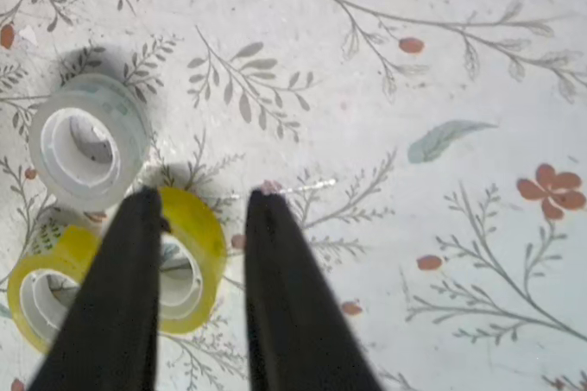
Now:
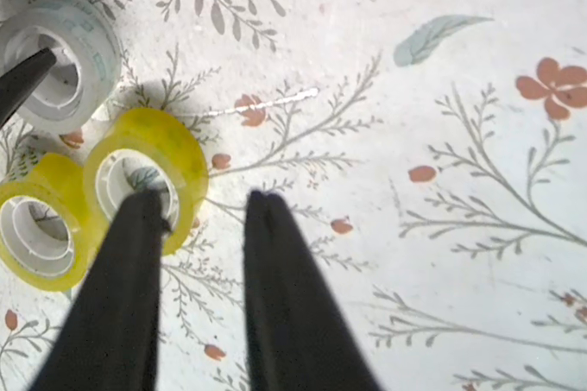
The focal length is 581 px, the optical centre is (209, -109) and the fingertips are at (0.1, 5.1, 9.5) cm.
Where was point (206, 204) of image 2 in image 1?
[224, 282]
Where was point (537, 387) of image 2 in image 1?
out of view
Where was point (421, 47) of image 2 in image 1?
[433, 147]
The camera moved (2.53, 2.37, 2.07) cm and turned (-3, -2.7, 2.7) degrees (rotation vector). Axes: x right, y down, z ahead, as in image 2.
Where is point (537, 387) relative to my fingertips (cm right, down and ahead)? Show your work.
In image 1: out of view, so can't triangulate
Estimated depth ≈ 19.9 cm
Right of the camera ≈ 11.3 cm
Down from the camera ≈ 15.9 cm
From the fingertips = (right, down, depth) − fingertips = (11.3, 15.9, 19.9) − (0.1, 5.1, 9.5) = (11.2, 10.8, 10.4) cm
Would closing now pinch that exact spot? no
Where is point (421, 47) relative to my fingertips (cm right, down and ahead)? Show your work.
In image 1: (433, 147)
Lens distortion: small, but non-square pixels can throw off triangulation
Estimated depth ≈ 18.9 cm
Right of the camera ≈ 6.9 cm
Down from the camera ≈ 4.7 cm
From the fingertips = (right, down, depth) − fingertips = (6.9, 4.7, 18.9) − (0.1, 5.1, 9.5) = (6.8, -0.4, 9.4) cm
Would closing now pinch that exact spot? no
